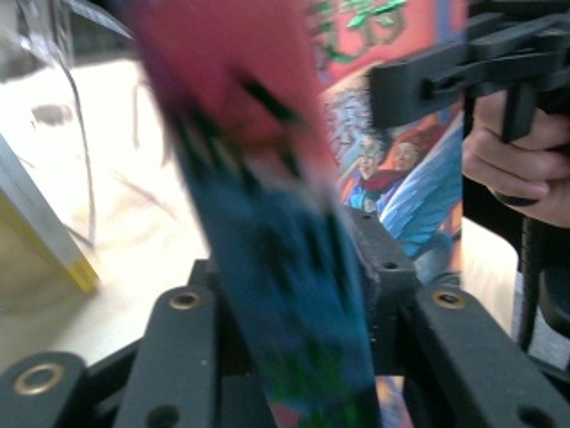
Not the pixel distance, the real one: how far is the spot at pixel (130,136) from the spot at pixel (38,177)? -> ~11.8 centimetres
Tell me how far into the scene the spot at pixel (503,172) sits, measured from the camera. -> The depth is 20.4 centimetres.
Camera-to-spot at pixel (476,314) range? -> Roughly 7.0 centimetres from the viewpoint.
